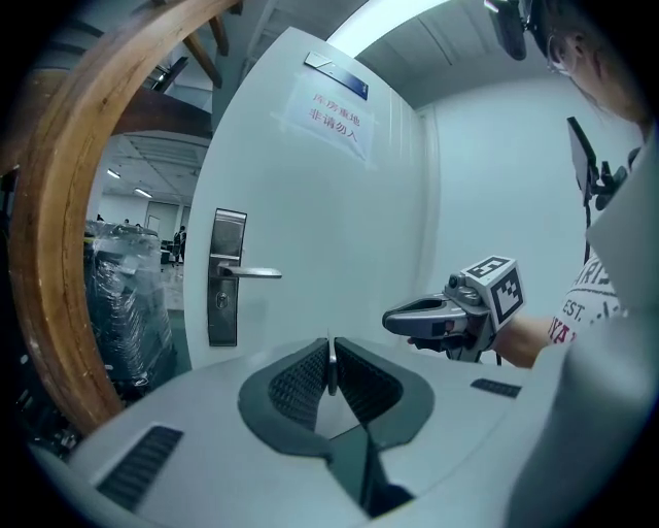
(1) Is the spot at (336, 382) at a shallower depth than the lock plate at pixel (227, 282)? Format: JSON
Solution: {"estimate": true}
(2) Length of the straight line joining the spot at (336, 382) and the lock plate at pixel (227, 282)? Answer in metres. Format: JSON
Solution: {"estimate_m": 0.341}
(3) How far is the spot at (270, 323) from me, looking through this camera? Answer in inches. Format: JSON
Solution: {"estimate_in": 15.7}
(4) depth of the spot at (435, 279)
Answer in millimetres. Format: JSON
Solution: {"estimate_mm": 680}
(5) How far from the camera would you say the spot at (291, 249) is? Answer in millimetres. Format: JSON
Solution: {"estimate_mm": 407}
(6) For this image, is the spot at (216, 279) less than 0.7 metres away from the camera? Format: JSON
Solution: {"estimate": true}
